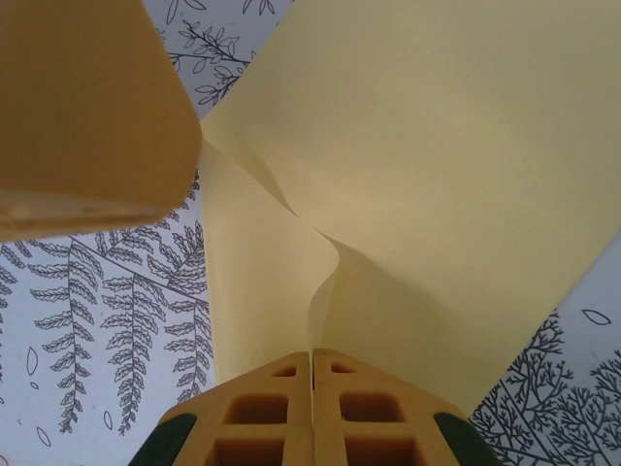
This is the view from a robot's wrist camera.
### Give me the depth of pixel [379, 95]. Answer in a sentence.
The depth is 99 mm.

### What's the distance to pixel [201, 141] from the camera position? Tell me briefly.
Depth: 65 mm.

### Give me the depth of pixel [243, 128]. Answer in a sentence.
Its depth is about 107 mm.

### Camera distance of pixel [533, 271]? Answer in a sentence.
It's roughly 86 mm from the lens.

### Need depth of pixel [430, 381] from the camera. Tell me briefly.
89 mm or so.

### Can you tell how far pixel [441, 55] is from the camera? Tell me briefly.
97 mm.

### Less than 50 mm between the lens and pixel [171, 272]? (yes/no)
No.

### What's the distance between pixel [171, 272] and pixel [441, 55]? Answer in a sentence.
It comes to 93 mm.

